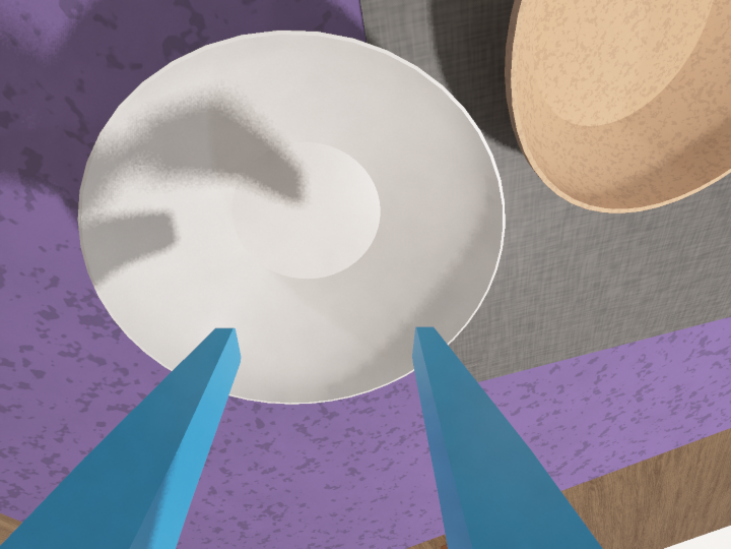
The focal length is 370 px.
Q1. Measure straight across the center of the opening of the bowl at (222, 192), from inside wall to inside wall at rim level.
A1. 177 mm

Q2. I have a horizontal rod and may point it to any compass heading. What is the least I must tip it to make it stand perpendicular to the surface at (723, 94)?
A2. 42°

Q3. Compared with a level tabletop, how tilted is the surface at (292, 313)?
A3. 42°

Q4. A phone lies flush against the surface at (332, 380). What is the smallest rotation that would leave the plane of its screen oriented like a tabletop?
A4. 64°

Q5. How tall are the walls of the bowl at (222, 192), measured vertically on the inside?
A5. 58 mm

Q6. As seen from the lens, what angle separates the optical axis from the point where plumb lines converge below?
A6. 34°

